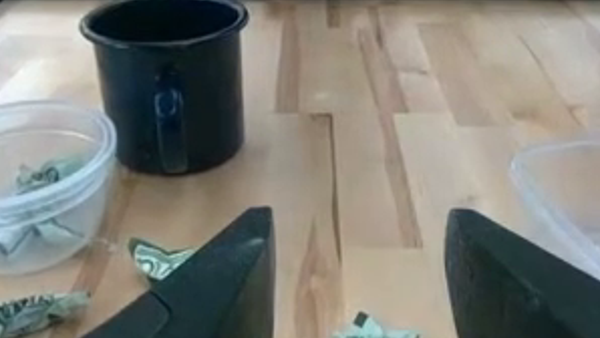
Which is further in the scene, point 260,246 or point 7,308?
point 7,308

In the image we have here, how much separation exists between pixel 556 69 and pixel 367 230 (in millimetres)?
280

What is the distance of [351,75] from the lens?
542 mm

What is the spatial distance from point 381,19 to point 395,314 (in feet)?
1.288

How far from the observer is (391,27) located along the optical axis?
624 mm

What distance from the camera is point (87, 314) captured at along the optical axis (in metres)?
0.319

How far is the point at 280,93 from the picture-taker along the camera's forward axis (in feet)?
1.691

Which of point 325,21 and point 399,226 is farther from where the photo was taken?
point 325,21

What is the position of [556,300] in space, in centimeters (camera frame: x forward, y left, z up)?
(7.4, -2.9, -1.5)

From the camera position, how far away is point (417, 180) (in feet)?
1.372

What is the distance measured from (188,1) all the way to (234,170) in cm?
12.1

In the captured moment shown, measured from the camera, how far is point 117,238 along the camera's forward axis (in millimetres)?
370

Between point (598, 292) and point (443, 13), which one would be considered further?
point (443, 13)

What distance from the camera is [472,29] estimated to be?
62.2 cm

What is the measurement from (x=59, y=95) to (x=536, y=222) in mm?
373

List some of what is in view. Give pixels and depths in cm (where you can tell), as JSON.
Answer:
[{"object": "small round clear cup", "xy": [5, 176]}, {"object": "black mug", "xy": [166, 75], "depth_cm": 38.4}]

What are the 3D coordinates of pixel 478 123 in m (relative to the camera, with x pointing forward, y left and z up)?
(0.477, -0.131, 0.034)

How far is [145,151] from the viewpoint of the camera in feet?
1.358
